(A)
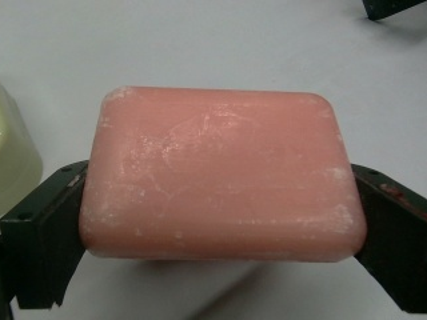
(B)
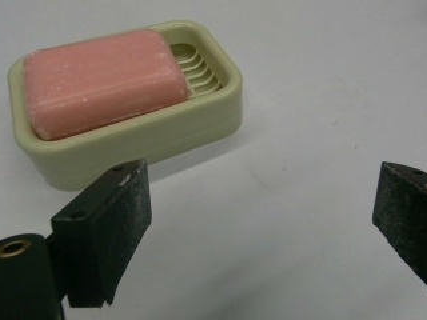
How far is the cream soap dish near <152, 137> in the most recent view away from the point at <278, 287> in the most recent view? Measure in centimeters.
About 9.7 centimetres
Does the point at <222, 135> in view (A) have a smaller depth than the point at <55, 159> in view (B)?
Yes
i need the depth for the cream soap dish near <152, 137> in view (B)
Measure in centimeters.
About 15.6 centimetres
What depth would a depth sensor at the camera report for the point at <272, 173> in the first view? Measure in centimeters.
About 7.6 centimetres
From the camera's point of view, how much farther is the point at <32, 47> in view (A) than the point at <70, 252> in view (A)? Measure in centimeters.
About 11.4 centimetres
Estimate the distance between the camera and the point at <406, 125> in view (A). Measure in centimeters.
About 17.5 centimetres
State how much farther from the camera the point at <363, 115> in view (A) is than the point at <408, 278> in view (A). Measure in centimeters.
About 10.6 centimetres
